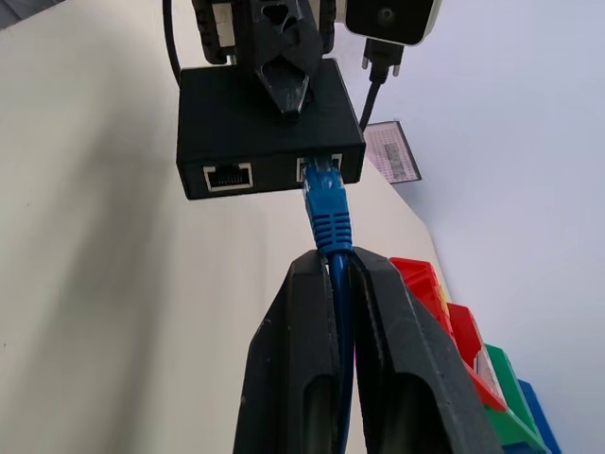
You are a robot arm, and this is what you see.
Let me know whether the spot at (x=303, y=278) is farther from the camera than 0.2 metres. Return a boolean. False
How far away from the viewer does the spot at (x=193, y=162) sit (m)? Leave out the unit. 0.108
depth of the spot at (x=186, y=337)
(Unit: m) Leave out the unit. 0.204
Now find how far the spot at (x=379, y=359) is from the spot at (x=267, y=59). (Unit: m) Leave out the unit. 0.089
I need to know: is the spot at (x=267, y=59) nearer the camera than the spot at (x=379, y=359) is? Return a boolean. False
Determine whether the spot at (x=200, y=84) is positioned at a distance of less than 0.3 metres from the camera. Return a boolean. True
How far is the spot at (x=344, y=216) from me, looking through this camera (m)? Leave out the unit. 0.100
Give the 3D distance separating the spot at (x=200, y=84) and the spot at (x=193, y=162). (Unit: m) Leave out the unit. 0.032
